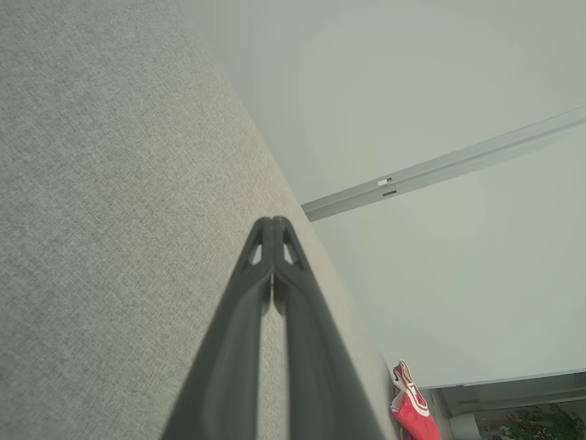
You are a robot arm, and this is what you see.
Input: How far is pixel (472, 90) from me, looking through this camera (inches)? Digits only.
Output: 25.0
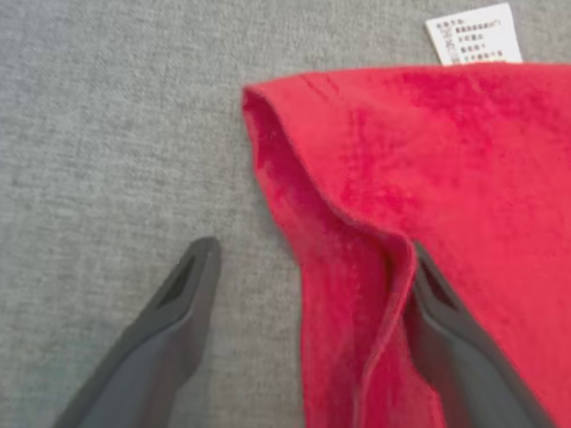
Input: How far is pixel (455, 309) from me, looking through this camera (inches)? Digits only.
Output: 3.2
